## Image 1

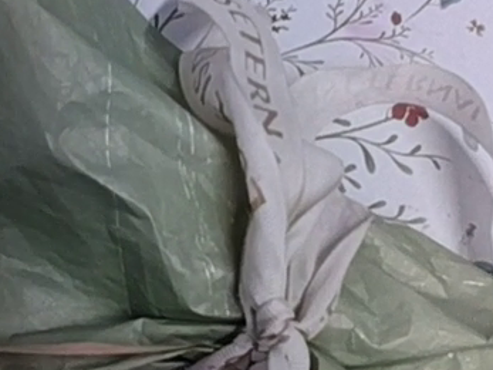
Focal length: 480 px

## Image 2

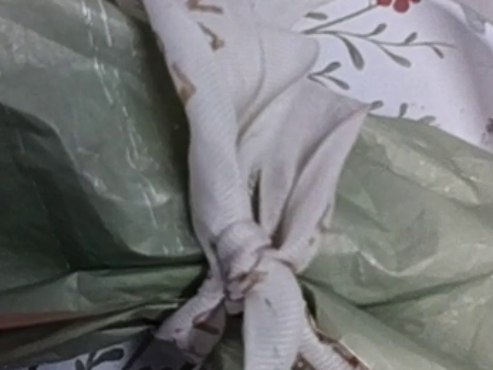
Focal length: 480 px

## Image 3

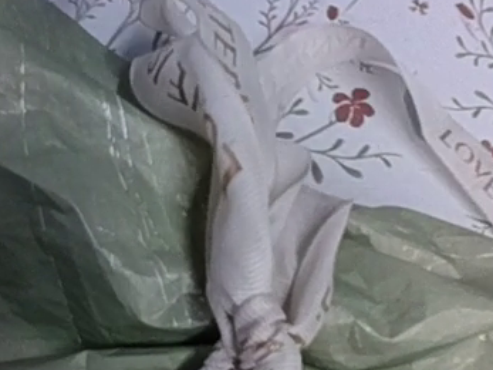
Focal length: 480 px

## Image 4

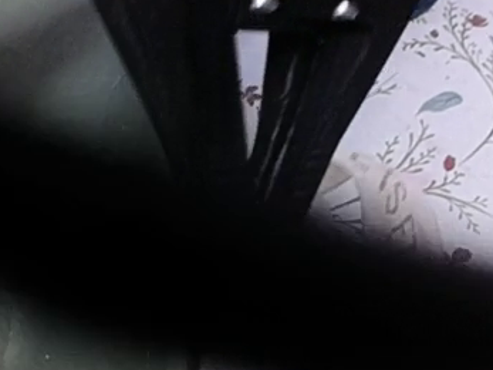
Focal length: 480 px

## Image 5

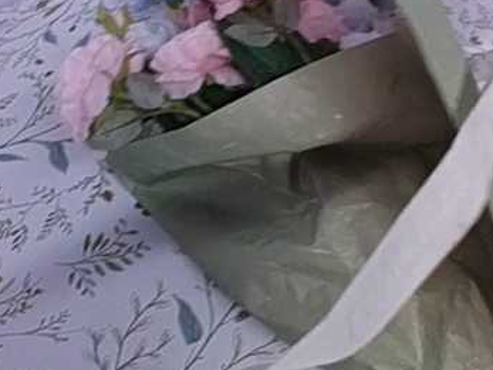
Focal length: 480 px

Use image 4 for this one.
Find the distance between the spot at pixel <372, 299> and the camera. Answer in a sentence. It's about 17.0 cm away.
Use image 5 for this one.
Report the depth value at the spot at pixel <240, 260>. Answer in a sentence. I'd say 27.9 cm.
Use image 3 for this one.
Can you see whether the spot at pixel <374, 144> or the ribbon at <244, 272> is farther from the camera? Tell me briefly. the spot at pixel <374, 144>
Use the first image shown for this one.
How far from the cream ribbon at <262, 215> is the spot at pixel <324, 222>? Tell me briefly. approx 2.5 cm
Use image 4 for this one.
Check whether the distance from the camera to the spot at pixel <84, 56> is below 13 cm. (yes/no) No
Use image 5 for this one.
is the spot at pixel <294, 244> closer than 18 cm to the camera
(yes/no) No
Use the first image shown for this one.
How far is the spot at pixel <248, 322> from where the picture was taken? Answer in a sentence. I'd estimate 10.8 cm.
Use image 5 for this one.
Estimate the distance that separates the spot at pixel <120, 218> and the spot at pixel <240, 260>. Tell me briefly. roughly 10.5 cm
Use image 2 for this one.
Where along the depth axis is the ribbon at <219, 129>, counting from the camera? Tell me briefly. 7.5 cm.
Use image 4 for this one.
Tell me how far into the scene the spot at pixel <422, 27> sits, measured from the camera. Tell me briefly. 24.6 cm or so.
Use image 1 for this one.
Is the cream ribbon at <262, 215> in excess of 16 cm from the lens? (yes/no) No
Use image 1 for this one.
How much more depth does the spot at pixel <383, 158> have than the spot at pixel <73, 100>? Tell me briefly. Estimated 8.0 cm.
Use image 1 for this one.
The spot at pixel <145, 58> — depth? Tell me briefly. Somewhere near 14.8 cm.
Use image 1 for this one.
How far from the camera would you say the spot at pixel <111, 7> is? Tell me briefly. About 14.2 cm from the camera.
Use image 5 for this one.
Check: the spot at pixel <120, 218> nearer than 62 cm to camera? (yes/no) Yes
